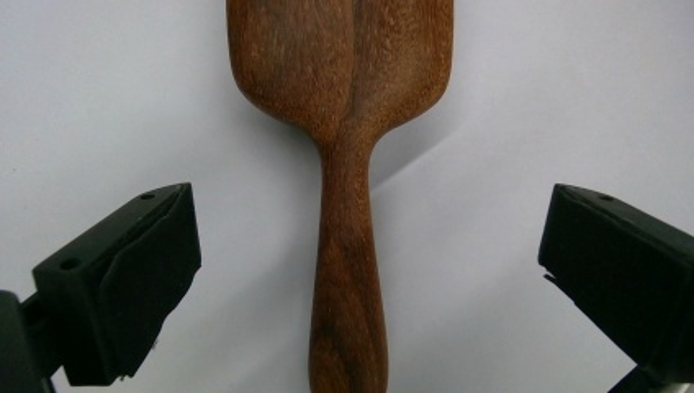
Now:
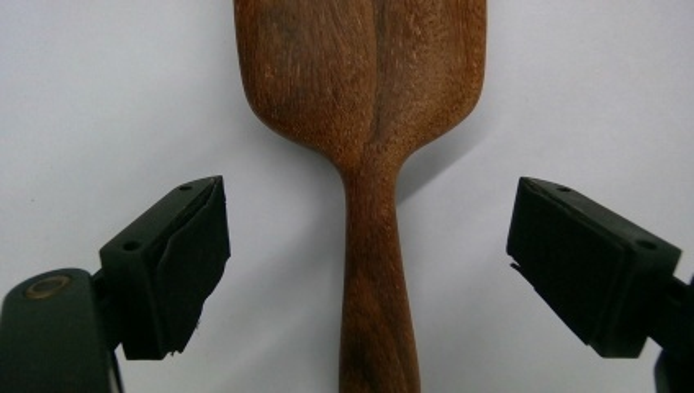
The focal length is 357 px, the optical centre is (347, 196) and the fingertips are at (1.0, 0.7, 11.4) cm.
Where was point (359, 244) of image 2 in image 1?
[333, 215]
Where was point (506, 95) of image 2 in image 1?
[473, 93]
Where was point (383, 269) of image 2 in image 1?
[355, 240]
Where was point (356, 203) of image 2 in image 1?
[331, 176]
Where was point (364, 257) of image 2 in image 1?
[337, 228]
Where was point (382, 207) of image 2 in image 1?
[355, 180]
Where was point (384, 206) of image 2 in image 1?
[357, 180]
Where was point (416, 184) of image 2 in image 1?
[389, 171]
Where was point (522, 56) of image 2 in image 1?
[488, 59]
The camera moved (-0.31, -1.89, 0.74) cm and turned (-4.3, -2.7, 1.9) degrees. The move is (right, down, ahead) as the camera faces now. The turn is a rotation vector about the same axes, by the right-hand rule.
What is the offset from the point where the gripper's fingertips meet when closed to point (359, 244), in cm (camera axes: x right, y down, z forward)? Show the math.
In image 1: (333, 215)
Lens distortion: small
With the camera's turn undone = (333, 215) rotated by (4.3, 2.7, -1.9) degrees = (350, 188)
Disparity in y = 188 - 244 = -56 px
Pixels from centre = 188 - 196 = -8 px
Depth = (focal length · move down - pixels from centre · move ahead) / disparity = (357 · (-1.89) - (-8) · 0.74) / (-56) = (-674.73 - (-5.92)) / (-56) = -668.81 / (-56) = 11.9 cm
Right of the camera = (x - centre x) · depth / focal length = (359 - 347) · 11.9 / 357 = 0.4 cm
Down from the camera = (y - centre y) · depth / focal length = (244 - 196) · 11.9 / 357 = 1.6 cm
From the fingertips = (right, down, depth) - fingertips = (0.4, 1.6, 11.9) - (1.0, 0.7, 11.4) = (-0.6, 0.9, 0.5) cm
Between the fingers? yes
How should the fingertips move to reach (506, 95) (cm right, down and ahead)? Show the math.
In image 1: (473, 93)
Lens distortion: small
With the camera's turn undone = (473, 93) rotated by (4.3, 2.7, -1.9) degrees = (492, 56)
Disparity in y = 56 - 95 = -39 px
Pixels from centre = 56 - 196 = -140 px
Depth = (focal length · move down - pixels from centre · move ahead) / disparity = (357 · (-1.89) - (-140) · 0.74) / (-39) = (-674.73 - (-103.6)) / (-39) = -571.13 / (-39) = 14.6 cm
Right of the camera = (x - centre x) · depth / focal length = (506 - 347) · 14.6 / 357 = 6.5 cm
Down from the camera = (y - centre y) · depth / focal length = (95 - 196) · 14.6 / 357 = -4.1 cm
From the fingertips = (right, down, depth) - fingertips = (6.5, -4.1, 14.6) - (1.0, 0.7, 11.4) = (5.5, -4.8, 3.2) cm
Between the fingers? no
